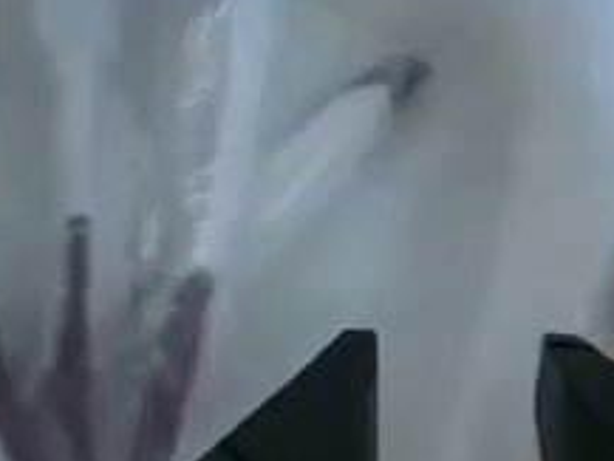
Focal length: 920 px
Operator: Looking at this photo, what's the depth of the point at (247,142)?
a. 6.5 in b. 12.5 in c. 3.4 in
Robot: a
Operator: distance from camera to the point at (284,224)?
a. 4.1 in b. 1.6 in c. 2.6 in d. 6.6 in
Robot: d
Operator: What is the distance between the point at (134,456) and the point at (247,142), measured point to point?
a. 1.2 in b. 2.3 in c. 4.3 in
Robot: b
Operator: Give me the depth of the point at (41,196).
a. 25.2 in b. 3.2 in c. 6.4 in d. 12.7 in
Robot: c
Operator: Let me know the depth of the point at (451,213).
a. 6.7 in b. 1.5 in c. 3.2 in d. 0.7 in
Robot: a
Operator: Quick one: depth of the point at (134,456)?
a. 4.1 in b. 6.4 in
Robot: b
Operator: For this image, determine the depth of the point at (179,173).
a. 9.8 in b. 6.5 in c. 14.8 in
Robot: b
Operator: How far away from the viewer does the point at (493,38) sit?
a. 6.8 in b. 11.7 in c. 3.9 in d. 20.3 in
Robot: a
